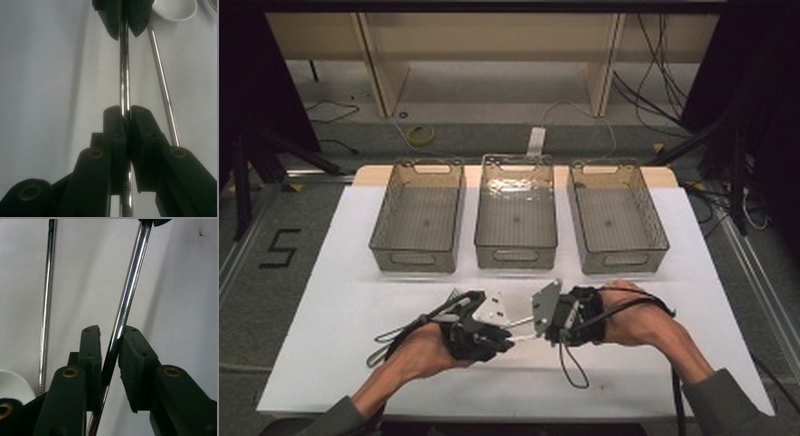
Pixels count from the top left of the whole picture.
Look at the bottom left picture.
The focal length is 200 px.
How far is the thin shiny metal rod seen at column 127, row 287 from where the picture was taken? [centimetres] ~9.0 centimetres
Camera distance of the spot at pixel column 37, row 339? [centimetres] ~15.9 centimetres
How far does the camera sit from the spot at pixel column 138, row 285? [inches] ~7.1 inches
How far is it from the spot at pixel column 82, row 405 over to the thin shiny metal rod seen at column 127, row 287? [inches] ~2.2 inches
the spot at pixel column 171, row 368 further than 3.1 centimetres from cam Yes
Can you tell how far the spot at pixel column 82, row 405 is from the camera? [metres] ~0.055 metres
